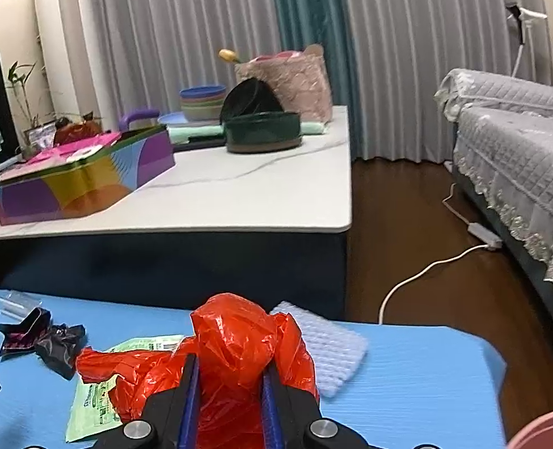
<question>Which is more close to camera, the point at [114, 207] or the crumpled red plastic bag at [229, 419]?</question>
<answer>The crumpled red plastic bag at [229, 419]</answer>
<question>What is the direct line distance between the point at [443, 61] and the low white-topped table at [229, 203]?</question>
<answer>About 198.0 cm</answer>
<question>distance from camera to the low white-topped table at [229, 203]?</question>
<answer>About 36.8 cm</answer>
<question>What's the z-distance of the point at [134, 326] from the camera?</question>
<answer>About 33.9 cm</answer>
<question>Check the photo: how much farther is the point at [443, 61] than the point at [66, 288]?</question>
<answer>About 134.4 cm</answer>
<question>Figure out whether the point at [264, 182] or the point at [308, 69] is nearer the camera.</question>
<answer>The point at [264, 182]</answer>
<question>What's the distance from my viewpoint to the point at [295, 224]?</question>
<answer>About 30.4 cm</answer>
